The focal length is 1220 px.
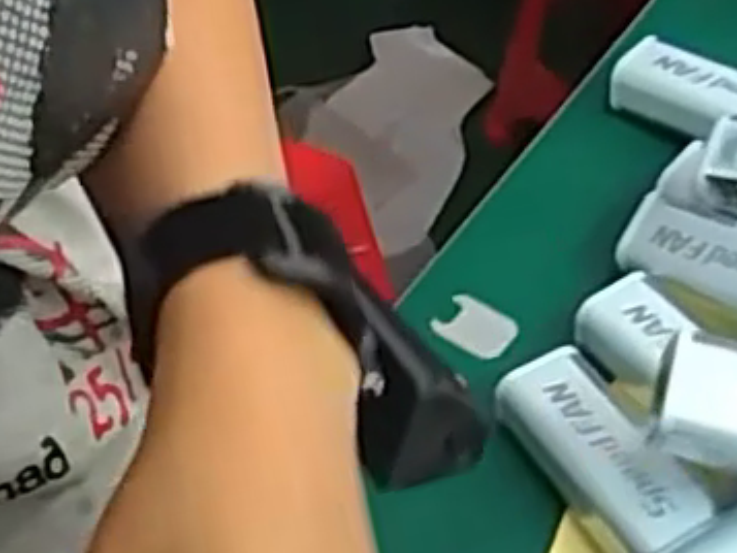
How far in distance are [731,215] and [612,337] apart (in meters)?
0.08

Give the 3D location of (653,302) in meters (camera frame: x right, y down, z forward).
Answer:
(0.119, 0.011, 0.503)

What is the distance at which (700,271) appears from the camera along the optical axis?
498mm

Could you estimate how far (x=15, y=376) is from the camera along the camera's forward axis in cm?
42.7

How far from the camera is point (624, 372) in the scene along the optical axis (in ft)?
1.62

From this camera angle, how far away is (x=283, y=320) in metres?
0.27

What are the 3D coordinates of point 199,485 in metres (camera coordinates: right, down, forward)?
(-0.033, 0.041, 0.241)

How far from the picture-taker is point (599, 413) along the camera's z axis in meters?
0.46

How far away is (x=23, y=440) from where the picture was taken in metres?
0.43

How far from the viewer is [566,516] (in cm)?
46.2

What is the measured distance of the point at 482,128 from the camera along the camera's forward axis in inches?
64.10

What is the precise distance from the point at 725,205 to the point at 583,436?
13.6 cm

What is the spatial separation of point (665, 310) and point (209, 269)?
0.28 m

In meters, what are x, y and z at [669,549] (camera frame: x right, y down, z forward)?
(0.105, 0.095, 0.410)

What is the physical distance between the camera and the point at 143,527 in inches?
9.39
